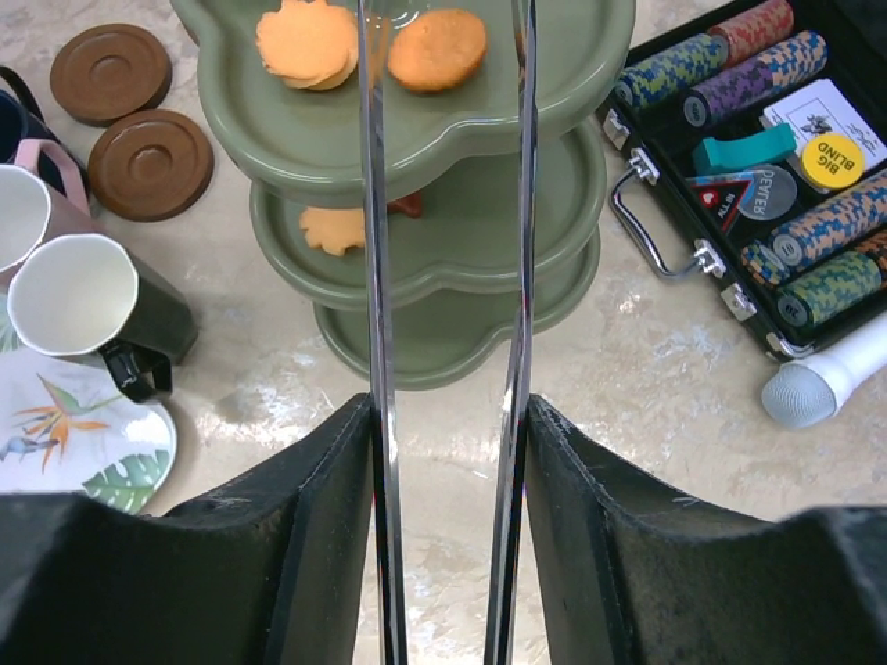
Is the leaf-patterned tray at [72, 435] to be moved right or left in the image to line up with the gripper, which stays still? Right.
Without touching the camera, which way should the pinkish-white cup be moved sideways so that it's centred horizontally in the frame? Right.
To get to the brown biscuit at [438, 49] in this view, which way must the pinkish-white cup slide, left or right? Right.
The leaf-patterned tray at [72, 435] is fixed in place. Closer to the camera or farther from it: which way does the brown biscuit have to go to reach it? Farther.
